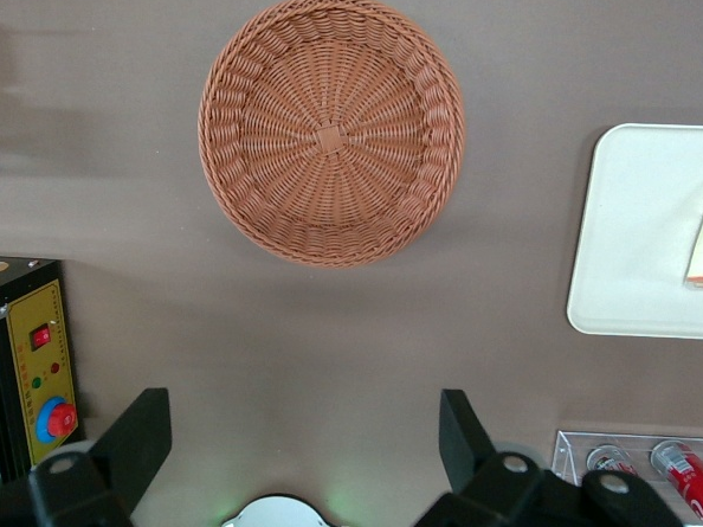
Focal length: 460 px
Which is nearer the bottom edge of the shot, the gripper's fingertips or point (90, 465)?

point (90, 465)

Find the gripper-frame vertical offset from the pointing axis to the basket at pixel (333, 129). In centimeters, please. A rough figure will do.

13 up

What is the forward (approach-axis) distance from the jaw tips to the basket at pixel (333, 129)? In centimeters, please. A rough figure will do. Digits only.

40

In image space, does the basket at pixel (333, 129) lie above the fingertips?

yes

